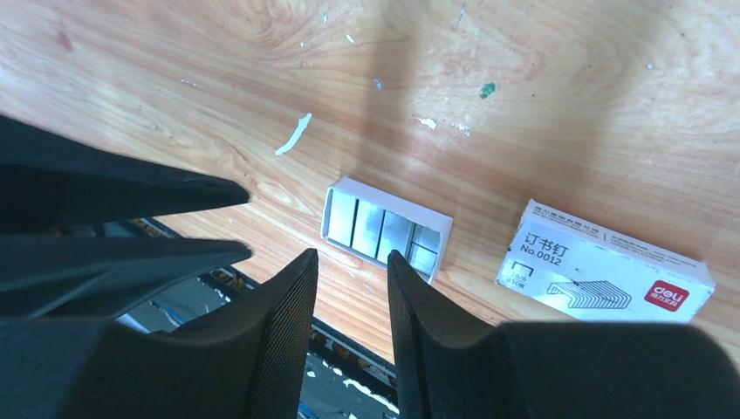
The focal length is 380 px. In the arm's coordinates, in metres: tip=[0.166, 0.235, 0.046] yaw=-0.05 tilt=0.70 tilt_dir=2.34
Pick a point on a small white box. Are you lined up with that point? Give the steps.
Small white box: pixel (605, 277)
Spot straight below the gripper: (376, 236)
Error right in the image ≈ 0.085 m
Error up in the image ≈ 0.010 m, ignoring height (the point only appears below the landing spot because of the viewpoint)
Image right, in the arm's axes = (cos(yaw), sin(yaw)) = (cos(-0.05), sin(-0.05)) = (0.999, -0.050)
Image up, in the arm's axes = (-sin(yaw), cos(yaw)) = (0.050, 0.999)
Move = error right × image right + error up × image up = 0.085 × (0.999, -0.050) + 0.010 × (0.050, 0.999) = (0.085, 0.006) m
New position = tip + move = (0.166, 0.235) + (0.085, 0.006) = (0.251, 0.241) m
Distance to move = √(0.085² + 0.006²) = 0.085 m
Lined up (within 0.02 m)? 0.085 ≥ 0.02, so no
